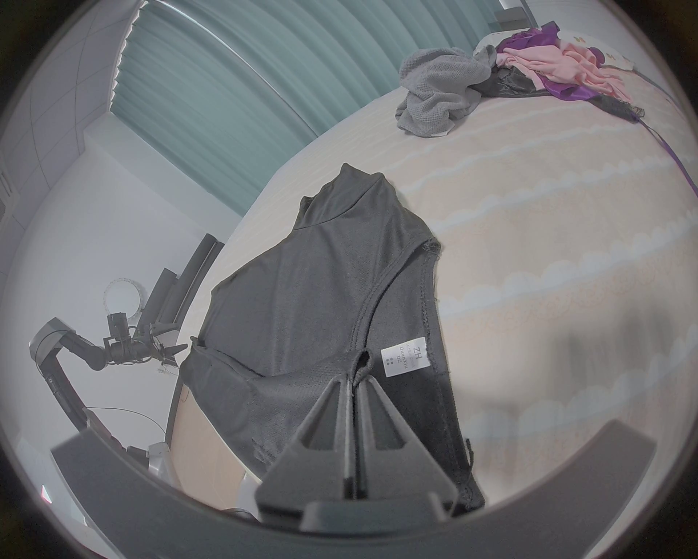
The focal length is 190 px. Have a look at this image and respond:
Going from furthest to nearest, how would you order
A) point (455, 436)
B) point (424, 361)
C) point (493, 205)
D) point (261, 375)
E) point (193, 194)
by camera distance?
point (193, 194), point (261, 375), point (493, 205), point (424, 361), point (455, 436)

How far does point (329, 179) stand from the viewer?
15.05 inches

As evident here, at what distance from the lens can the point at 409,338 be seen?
0.122 metres

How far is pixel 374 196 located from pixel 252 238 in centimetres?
45.6

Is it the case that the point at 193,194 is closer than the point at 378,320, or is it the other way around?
the point at 378,320

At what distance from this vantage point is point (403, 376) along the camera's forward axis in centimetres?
11.1

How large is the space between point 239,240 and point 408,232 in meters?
0.712

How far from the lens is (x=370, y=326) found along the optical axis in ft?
0.468

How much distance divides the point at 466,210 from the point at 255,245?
48.4 centimetres

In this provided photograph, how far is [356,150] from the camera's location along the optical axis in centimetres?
39.2

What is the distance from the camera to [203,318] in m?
0.491

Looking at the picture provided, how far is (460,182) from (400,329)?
0.158 meters

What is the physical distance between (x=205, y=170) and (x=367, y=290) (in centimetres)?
270.5

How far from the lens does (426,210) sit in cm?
17.2

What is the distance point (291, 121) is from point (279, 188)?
1108 millimetres

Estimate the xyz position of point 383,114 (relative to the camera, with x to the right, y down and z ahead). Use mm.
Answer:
(112, -531, 481)

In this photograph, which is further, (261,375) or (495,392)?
(261,375)

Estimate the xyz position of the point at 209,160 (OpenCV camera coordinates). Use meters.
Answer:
(-1.605, -1.365, 1.623)

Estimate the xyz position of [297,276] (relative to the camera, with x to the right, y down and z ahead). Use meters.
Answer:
(-0.067, -0.003, 0.242)

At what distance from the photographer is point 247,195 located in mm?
2107

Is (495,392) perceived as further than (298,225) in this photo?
No

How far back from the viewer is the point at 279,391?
0.146 meters

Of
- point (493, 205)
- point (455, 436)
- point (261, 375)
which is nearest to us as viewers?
point (455, 436)
